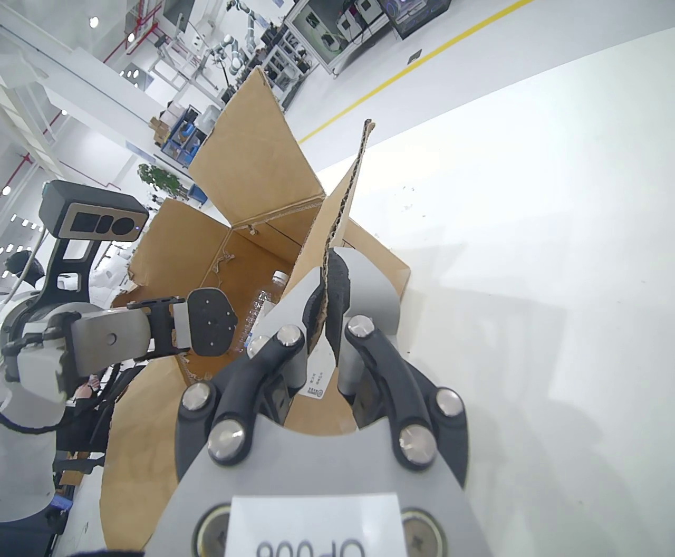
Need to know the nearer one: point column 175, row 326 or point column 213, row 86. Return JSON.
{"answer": "point column 175, row 326"}

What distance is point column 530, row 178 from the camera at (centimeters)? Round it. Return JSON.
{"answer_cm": 26}

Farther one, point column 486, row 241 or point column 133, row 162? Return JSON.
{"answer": "point column 133, row 162"}

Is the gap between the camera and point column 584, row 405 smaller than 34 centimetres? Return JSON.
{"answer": true}

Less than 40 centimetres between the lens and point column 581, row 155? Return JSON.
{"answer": true}

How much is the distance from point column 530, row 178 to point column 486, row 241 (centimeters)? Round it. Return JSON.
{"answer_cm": 8}

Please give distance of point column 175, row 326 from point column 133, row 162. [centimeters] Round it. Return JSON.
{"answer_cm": 720}

